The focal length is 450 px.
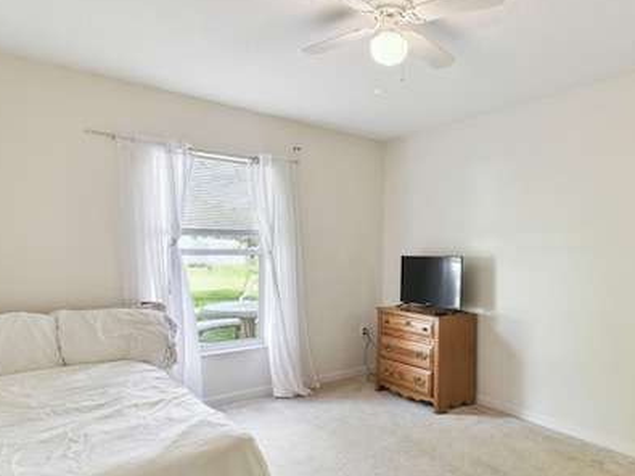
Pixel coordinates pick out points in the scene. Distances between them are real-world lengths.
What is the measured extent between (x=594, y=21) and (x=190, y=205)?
3133mm

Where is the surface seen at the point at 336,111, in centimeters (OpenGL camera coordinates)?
(20, 109, -397)

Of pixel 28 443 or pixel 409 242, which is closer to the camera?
pixel 28 443

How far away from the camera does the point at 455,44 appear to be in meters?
2.53

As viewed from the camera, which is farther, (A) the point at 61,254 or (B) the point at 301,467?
(A) the point at 61,254

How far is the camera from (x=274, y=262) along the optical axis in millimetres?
4184

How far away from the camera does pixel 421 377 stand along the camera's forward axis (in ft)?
12.1

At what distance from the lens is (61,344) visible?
2.95 meters

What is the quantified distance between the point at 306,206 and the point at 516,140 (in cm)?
203

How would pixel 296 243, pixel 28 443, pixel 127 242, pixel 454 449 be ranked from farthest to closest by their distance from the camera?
pixel 296 243, pixel 127 242, pixel 454 449, pixel 28 443

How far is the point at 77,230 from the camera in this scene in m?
3.42

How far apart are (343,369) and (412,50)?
323cm

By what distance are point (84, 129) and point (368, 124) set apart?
2274mm

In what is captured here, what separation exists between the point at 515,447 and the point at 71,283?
3219 mm

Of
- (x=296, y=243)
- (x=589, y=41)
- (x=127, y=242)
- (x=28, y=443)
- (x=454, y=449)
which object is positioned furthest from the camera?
(x=296, y=243)

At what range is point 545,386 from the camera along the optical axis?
316 centimetres

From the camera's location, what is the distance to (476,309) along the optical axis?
3764 millimetres

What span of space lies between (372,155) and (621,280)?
111 inches

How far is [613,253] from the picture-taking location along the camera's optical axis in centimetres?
279

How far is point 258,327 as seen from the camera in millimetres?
4314

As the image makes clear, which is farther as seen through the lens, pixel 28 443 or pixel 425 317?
pixel 425 317

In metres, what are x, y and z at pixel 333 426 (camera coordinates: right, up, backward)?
(0.14, -1.41, -3.34)

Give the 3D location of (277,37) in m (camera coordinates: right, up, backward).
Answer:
(-0.20, 1.12, -2.65)
